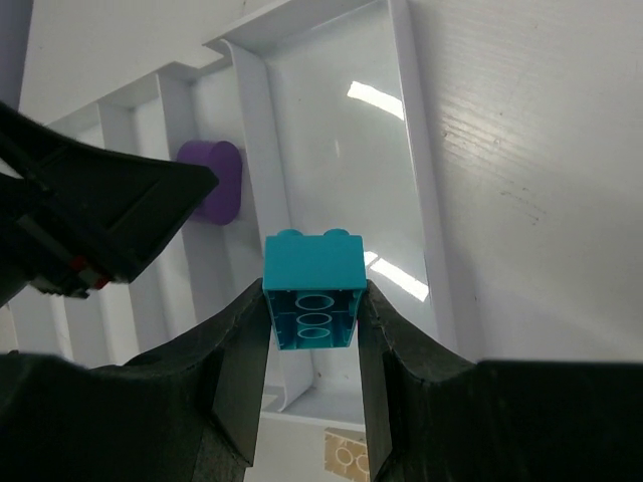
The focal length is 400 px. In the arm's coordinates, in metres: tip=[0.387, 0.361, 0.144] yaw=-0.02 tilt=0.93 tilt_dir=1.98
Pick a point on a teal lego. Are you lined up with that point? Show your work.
Teal lego: at (313, 289)
Where the gripper would land if lowered straight down: (315, 287)
Gap right in the picture ≈ 0.009 m
Gap up in the picture ≈ 0.002 m
Picture right, in the arm's axes = (cos(yaw), sin(yaw)) = (cos(-0.02), sin(-0.02)) = (1.000, -0.020)
Picture up, in the arm's axes = (-sin(yaw), cos(yaw)) = (0.020, 1.000)
Move = gap right * picture right + gap up * picture up = 0.009 * (1.000, -0.020) + 0.002 * (0.020, 1.000) = (0.009, 0.002) m
New position = tip + move = (0.387, 0.361) + (0.009, 0.002) = (0.396, 0.363) m
Distance to move = sqrt(0.009^2 + 0.002^2) = 0.009 m
Lined up (within 0.02 m)? 0.009 < 0.02, so yes
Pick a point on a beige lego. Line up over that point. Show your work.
Beige lego: at (352, 457)
Where the gripper would land if lowered straight down: (315, 287)
Gap right in the picture ≈ -0.046 m, ignoring height (the point only appears right of the landing spot because of the viewpoint)
Gap up in the picture ≈ -0.151 m
Picture right, in the arm's axes = (cos(yaw), sin(yaw)) = (cos(-0.02), sin(-0.02)) = (1.000, -0.020)
Picture up, in the arm's axes = (-sin(yaw), cos(yaw)) = (0.020, 1.000)
Move = gap right * picture right + gap up * picture up = -0.046 * (1.000, -0.020) + (-0.151) * (0.020, 1.000) = (-0.049, -0.150) m
New position = tip + move = (0.387, 0.361) + (-0.049, -0.150) = (0.338, 0.211) m
Distance to move = sqrt((-0.049)^2 + (-0.150)^2) = 0.158 m
Lined up before the move (within 0.02 m)? 0.158 >= 0.02, so no
